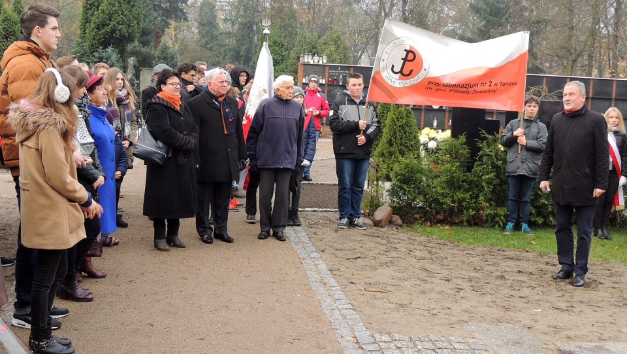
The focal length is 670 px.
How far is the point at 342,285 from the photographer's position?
247 inches

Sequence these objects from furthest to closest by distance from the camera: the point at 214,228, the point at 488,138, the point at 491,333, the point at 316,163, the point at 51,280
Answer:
the point at 316,163 > the point at 488,138 > the point at 214,228 > the point at 491,333 > the point at 51,280

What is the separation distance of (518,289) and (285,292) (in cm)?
233

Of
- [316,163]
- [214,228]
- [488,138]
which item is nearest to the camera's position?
[214,228]

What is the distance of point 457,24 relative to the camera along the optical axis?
1896 inches

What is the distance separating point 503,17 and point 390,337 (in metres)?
41.3

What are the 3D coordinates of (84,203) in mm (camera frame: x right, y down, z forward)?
(-1516, 173, 4449)

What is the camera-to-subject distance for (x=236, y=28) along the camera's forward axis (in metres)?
60.3

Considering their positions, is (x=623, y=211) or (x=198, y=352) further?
(x=623, y=211)

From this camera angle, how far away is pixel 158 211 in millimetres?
7000

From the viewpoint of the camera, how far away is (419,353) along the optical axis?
4621 millimetres

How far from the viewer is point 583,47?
112 feet

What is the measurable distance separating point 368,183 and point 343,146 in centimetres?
153

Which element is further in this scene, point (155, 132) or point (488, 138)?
point (488, 138)

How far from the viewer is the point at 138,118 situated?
39.9ft

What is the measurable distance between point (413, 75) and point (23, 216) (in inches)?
226

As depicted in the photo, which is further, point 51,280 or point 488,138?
point 488,138

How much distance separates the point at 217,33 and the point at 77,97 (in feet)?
189

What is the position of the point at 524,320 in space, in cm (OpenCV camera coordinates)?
(174, 118, 554)

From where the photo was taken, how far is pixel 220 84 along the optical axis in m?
7.65

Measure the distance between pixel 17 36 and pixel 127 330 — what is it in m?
24.4

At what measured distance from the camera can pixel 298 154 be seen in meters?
8.34

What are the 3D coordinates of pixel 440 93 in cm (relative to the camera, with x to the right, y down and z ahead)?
(167, -110, 882)
